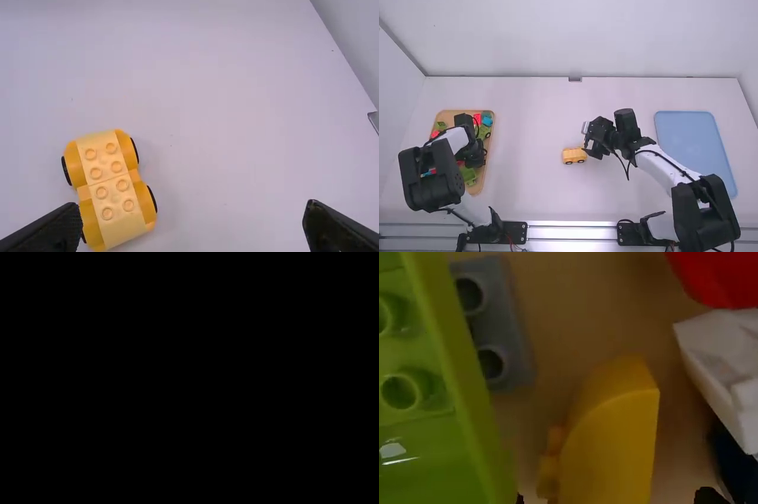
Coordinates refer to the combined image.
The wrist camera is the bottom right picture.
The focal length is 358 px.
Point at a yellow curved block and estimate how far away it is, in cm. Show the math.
Location: (611, 479)
Edge pixels: (538, 471), (651, 481)
Apparent size = √((651 - 538)² + (481 - 471)²) = 113 px
Physical size ≈ 2.7 cm
Distance = focal length · physical size / apparent size = 358 · 2.7 / 113 = 8.6 cm
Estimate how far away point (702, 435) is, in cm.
10.7
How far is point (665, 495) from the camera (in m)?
0.111
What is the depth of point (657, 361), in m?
0.100
